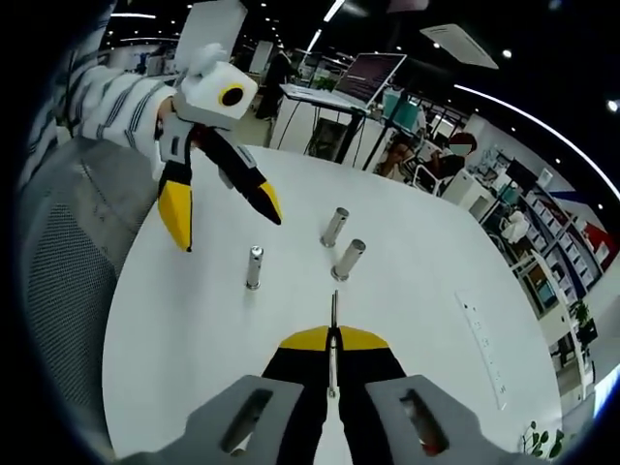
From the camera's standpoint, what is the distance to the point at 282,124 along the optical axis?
1881mm

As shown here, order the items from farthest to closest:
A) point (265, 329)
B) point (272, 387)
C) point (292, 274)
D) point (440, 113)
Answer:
point (440, 113) → point (292, 274) → point (265, 329) → point (272, 387)

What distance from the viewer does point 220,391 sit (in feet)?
0.429

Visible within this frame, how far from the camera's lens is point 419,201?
62.1cm

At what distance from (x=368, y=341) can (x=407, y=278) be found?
274mm

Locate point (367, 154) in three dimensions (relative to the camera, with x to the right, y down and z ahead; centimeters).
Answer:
(47.6, -88.1, 203.3)

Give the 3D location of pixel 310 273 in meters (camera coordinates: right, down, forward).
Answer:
(-0.017, 0.049, 0.272)

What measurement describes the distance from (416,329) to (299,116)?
79.93 inches

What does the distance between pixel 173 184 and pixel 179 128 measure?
0.232 feet

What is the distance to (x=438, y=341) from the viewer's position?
0.829 feet

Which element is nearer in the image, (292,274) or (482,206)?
(292,274)

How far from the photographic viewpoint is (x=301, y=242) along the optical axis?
307 mm

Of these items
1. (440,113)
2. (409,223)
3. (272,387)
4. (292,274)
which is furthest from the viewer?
(440,113)

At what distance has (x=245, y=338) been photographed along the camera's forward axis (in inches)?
7.12

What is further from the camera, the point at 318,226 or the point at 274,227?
the point at 318,226

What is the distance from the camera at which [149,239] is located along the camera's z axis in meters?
0.206

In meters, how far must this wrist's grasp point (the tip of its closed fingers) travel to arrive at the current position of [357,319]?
0.133

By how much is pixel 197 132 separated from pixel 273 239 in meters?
0.181

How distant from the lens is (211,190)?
1.041 ft

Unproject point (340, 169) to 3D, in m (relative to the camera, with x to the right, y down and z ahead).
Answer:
(0.050, -0.195, 0.565)

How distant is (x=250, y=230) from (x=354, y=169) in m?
0.425

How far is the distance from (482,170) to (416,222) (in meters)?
5.670

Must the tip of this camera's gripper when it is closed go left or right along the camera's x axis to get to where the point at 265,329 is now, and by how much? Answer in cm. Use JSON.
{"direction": "left", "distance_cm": 6.5}

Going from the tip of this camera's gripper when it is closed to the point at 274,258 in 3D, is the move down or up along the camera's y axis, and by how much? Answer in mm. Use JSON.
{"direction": "up", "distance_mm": 33}

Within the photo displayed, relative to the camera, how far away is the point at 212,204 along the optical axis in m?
0.295

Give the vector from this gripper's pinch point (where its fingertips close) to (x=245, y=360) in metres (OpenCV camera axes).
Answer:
(-0.080, 0.059, 0.038)
